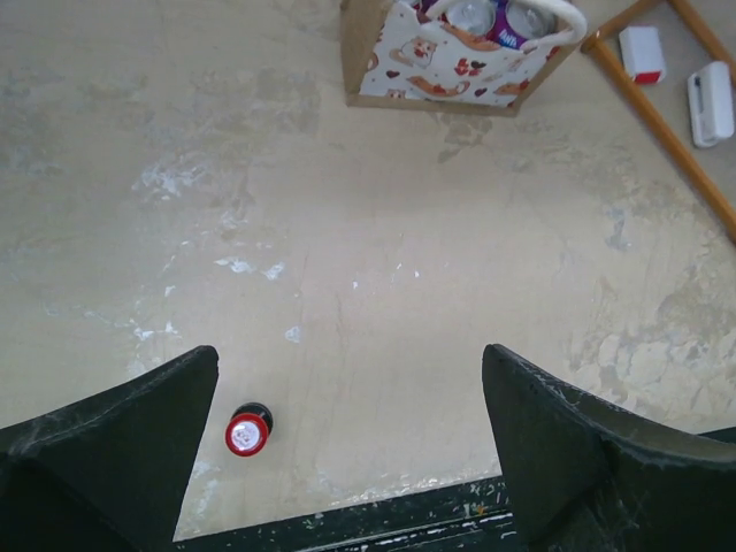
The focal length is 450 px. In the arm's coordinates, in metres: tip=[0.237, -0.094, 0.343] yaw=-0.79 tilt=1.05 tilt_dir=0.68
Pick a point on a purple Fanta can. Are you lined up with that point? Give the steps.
Purple Fanta can: at (520, 22)
Spot straight below the gripper: (304, 370)
Gap right in the image ~ 0.201 m
Gap up in the image ~ 0.346 m
Image right, in the arm's axes = (cos(yaw), sin(yaw)) = (cos(-0.79), sin(-0.79)) = (0.704, -0.710)
Image up, in the arm's axes = (-sin(yaw), cos(yaw)) = (0.710, 0.704)
Move = gap right * image right + gap up * image up = 0.201 * (0.704, -0.710) + 0.346 * (0.710, 0.704) = (0.387, 0.101) m
Goal = tip + move = (0.237, -0.094) + (0.387, 0.101) = (0.624, 0.007) m
Length of the move = sqrt(0.387**2 + 0.101**2) = 0.400 m
Lined up (within 0.02 m)? 0.400 >= 0.02, so no
